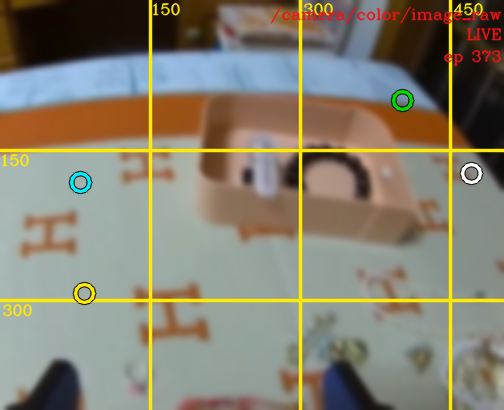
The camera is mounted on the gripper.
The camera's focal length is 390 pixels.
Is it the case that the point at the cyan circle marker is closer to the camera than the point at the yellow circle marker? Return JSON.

{"result": false}

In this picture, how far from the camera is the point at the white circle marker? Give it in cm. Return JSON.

{"result_cm": 43.3}

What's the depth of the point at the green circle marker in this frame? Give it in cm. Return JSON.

{"result_cm": 51.5}

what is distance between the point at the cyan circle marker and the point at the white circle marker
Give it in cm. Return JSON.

{"result_cm": 44.1}

